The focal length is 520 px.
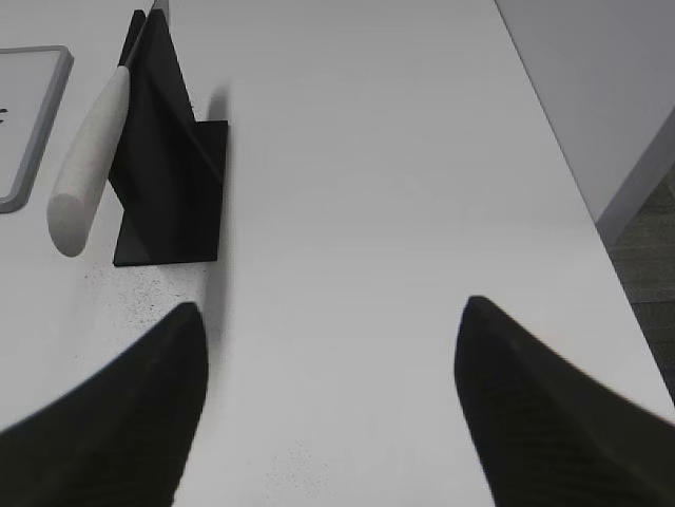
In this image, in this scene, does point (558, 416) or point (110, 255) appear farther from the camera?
point (110, 255)

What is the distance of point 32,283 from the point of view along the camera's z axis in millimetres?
388

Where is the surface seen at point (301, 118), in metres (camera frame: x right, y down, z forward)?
(-0.036, -0.108, 0.487)

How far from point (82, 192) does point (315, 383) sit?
18.3 cm

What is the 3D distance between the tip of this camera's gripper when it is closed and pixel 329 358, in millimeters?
236

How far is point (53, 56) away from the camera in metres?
0.54

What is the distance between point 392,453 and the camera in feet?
1.03

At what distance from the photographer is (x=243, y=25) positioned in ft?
1.89

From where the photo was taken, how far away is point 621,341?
0.35 metres

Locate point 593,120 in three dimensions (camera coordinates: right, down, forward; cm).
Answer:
(19.6, -8.8, 40.4)

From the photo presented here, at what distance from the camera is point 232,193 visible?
0.43m

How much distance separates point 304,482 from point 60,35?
530 mm

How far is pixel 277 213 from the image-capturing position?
0.42 m

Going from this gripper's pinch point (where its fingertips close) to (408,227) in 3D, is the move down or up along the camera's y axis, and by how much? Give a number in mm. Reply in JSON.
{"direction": "up", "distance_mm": 31}

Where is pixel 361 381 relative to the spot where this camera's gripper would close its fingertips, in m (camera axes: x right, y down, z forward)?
(0.015, 0.071, 0.219)

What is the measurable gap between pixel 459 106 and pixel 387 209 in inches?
5.68

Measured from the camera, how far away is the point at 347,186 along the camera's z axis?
0.44 meters

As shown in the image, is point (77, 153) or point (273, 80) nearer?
point (77, 153)

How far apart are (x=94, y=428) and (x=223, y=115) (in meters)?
0.45

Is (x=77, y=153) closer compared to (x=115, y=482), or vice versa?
(x=115, y=482)

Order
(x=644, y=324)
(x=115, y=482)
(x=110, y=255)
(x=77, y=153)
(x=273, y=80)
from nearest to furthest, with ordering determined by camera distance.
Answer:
(x=115, y=482)
(x=77, y=153)
(x=110, y=255)
(x=273, y=80)
(x=644, y=324)

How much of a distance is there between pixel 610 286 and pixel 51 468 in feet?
1.28

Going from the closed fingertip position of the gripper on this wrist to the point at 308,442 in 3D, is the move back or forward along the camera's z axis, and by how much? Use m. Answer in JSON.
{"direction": "forward", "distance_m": 0.198}

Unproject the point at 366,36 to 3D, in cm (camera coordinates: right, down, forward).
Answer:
(2.9, -21.3, 56.0)

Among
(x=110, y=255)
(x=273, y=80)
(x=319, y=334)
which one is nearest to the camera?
(x=319, y=334)

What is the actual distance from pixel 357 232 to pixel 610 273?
190mm

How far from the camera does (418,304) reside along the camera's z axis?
14.64 inches
